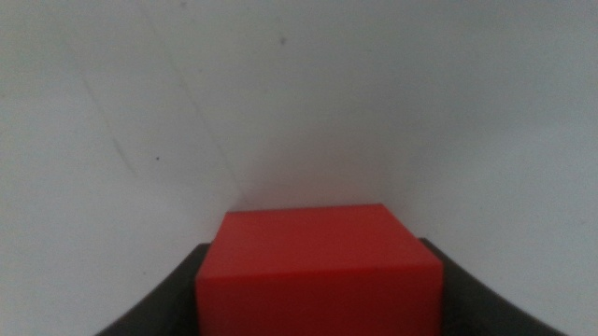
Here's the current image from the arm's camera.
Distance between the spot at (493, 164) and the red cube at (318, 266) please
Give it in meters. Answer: 0.076 m
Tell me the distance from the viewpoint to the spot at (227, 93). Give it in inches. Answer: 5.0 in
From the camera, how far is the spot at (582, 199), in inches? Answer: 5.7 in
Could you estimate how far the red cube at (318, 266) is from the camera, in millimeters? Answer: 96 mm
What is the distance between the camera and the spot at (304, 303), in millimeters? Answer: 95 mm
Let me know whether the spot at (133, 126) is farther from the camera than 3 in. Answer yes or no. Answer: Yes
